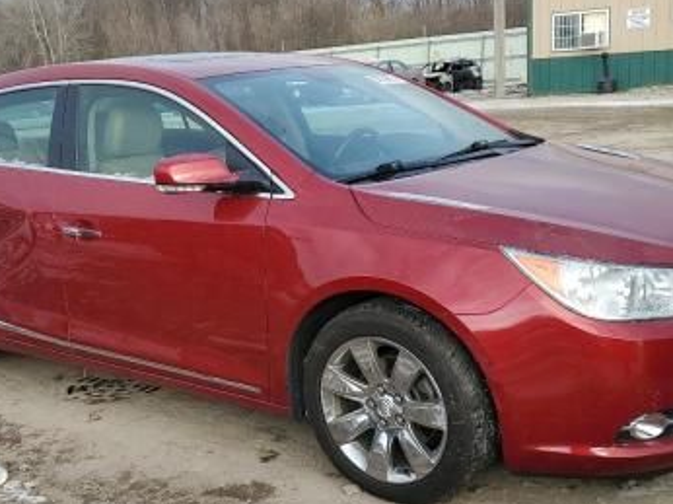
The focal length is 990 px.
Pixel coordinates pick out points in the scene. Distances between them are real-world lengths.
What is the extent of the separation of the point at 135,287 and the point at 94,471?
778 millimetres

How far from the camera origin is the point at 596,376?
10.1 feet

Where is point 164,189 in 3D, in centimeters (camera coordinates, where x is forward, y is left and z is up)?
(392, 69, 25)

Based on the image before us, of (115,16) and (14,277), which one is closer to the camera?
(14,277)

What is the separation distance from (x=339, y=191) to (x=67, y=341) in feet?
5.38

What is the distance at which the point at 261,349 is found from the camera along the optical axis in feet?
12.3

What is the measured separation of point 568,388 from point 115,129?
226cm

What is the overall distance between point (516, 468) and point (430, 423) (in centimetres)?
31

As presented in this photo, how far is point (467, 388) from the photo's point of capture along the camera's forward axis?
3.26m

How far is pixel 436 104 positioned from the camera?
4825 mm

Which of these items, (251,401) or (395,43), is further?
(395,43)

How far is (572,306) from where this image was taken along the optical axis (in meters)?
3.12

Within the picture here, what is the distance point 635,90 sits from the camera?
27.5 metres

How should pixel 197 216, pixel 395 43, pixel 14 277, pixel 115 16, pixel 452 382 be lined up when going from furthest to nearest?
pixel 115 16 → pixel 395 43 → pixel 14 277 → pixel 197 216 → pixel 452 382

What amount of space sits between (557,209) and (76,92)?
2.27 m

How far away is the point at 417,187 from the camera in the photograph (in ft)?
11.8

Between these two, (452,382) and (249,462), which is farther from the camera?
(249,462)

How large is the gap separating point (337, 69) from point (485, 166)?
3.67ft

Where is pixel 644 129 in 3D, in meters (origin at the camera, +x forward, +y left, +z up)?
(16.71, -5.03, 1.99)

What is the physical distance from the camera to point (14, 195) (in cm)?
451

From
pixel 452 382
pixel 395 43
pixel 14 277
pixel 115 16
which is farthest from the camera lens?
pixel 115 16

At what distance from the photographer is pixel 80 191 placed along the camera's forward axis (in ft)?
14.0

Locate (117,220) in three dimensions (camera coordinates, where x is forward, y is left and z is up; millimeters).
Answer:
(4088, 912, 130)
